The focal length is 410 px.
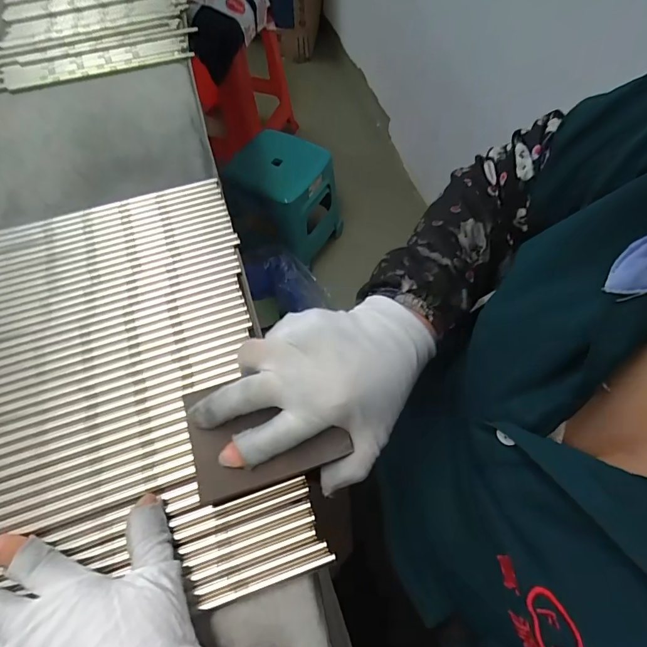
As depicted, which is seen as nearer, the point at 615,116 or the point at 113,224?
the point at 615,116

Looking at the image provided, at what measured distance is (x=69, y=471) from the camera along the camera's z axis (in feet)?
0.895

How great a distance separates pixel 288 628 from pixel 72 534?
0.143 metres

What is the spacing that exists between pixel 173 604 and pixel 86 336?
0.207 meters

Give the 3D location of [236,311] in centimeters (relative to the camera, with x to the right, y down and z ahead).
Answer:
(-7.1, -1.0, 33.1)

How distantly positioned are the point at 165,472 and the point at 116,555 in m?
0.052

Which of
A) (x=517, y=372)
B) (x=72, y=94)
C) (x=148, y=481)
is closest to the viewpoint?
(x=517, y=372)

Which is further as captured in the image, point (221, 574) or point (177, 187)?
point (177, 187)

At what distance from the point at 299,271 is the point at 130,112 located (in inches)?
27.59

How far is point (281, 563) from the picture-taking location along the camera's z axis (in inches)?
9.56

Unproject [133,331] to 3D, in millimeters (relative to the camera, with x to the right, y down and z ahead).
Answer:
(-151, 7, 324)

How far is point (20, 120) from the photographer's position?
0.456 meters

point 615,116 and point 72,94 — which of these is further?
point 72,94

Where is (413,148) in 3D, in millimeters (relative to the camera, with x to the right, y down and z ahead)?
(286, -556, 1296)

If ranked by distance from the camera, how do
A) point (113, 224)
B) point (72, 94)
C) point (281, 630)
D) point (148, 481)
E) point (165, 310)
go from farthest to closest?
1. point (72, 94)
2. point (113, 224)
3. point (165, 310)
4. point (148, 481)
5. point (281, 630)

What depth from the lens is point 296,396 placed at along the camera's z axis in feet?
0.749

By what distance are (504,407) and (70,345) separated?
0.313 m

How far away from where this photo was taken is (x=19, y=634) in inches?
8.33

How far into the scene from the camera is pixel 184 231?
1.231ft

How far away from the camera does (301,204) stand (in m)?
1.083

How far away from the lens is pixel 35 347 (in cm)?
32.0

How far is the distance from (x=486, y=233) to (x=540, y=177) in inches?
1.91

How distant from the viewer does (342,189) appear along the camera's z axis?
4.784ft
